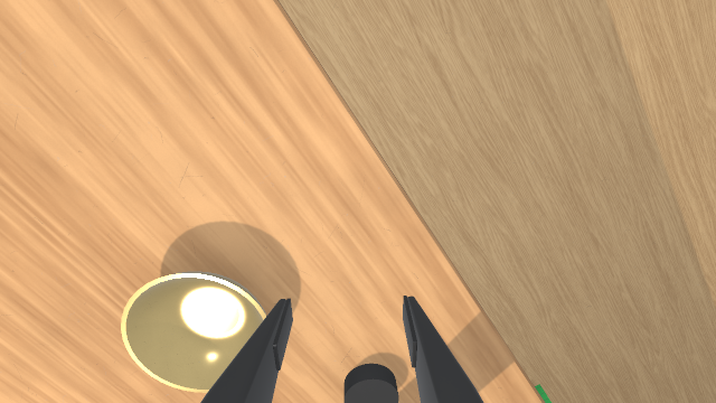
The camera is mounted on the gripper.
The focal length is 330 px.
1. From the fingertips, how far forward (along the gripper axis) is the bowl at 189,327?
around 0.076 m
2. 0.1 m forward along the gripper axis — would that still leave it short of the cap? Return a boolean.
false
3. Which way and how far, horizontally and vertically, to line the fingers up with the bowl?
0.119 m to the left, 0.078 m down
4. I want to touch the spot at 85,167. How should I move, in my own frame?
0.165 m to the left, 0.041 m up, 0.082 m forward
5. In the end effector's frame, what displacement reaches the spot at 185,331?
0.122 m to the left, 0.082 m down, 0.075 m forward
